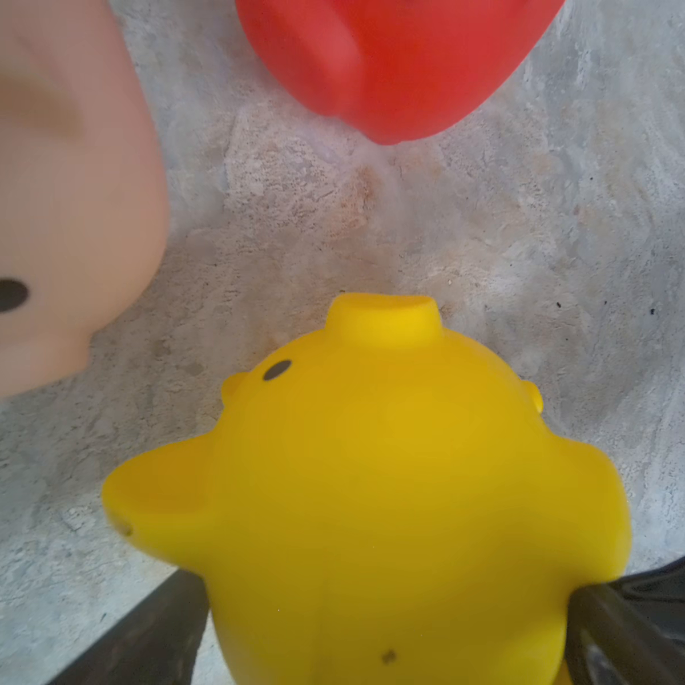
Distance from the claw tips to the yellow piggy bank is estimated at 3 cm.
